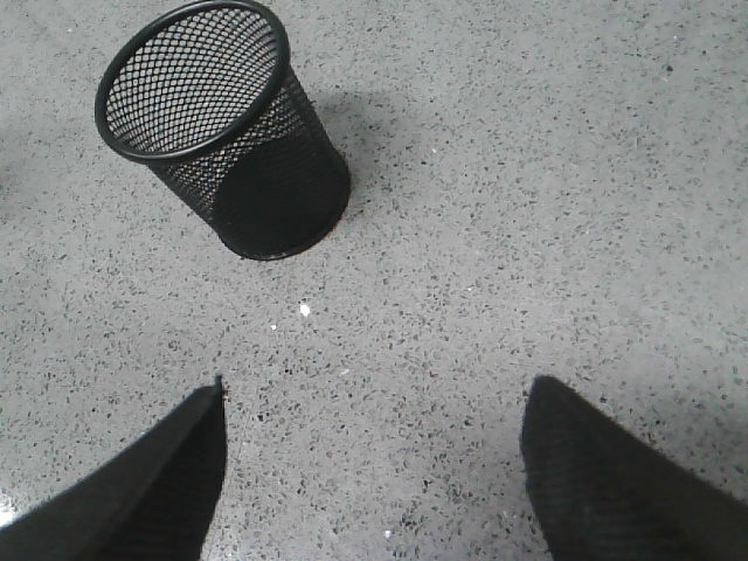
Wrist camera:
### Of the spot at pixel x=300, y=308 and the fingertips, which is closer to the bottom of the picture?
the fingertips

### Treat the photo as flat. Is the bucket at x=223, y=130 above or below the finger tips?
above

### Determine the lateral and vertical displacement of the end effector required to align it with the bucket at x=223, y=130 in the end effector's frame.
left 5.9 cm, up 4.3 cm

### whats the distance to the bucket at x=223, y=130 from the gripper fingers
14.8 cm

